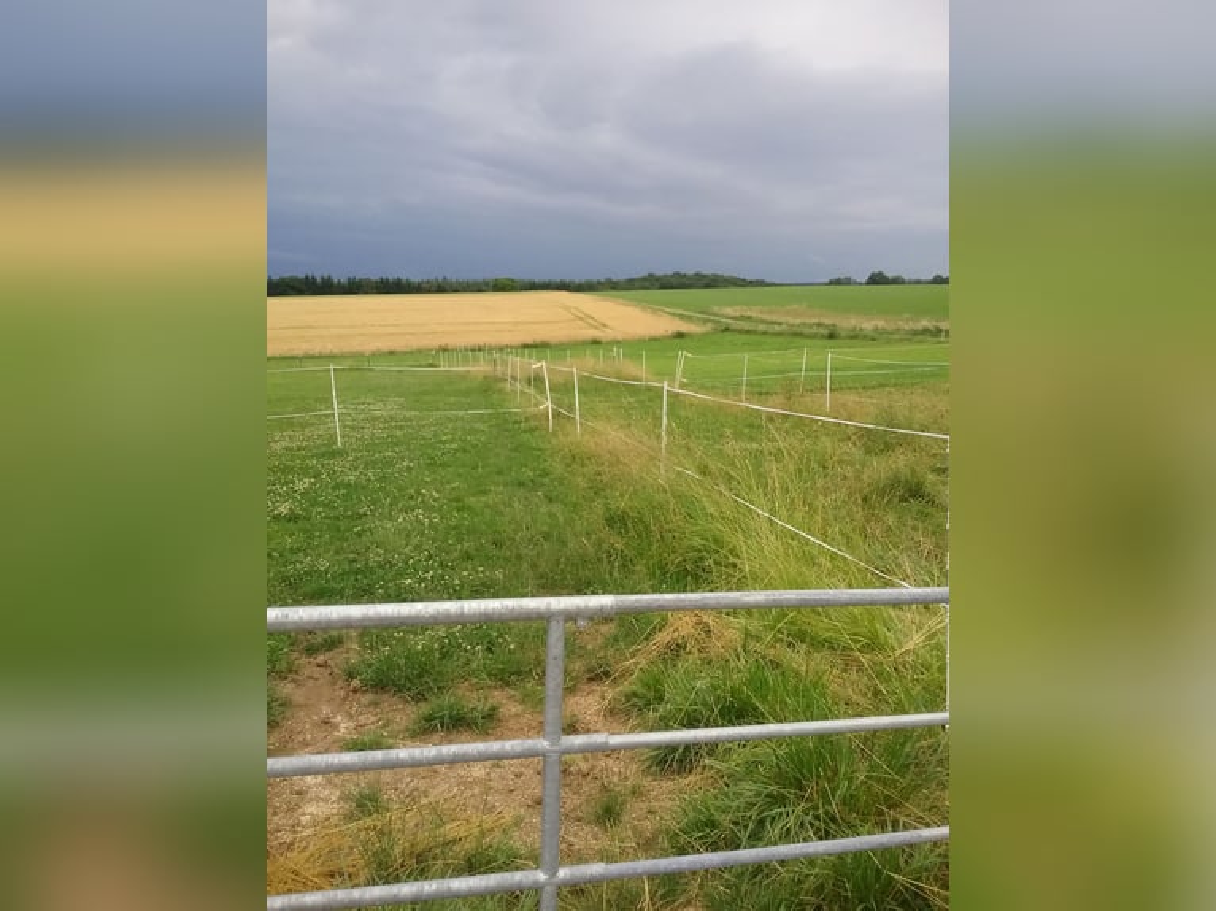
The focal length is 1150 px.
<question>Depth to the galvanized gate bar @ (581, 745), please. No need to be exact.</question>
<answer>194 centimeters</answer>
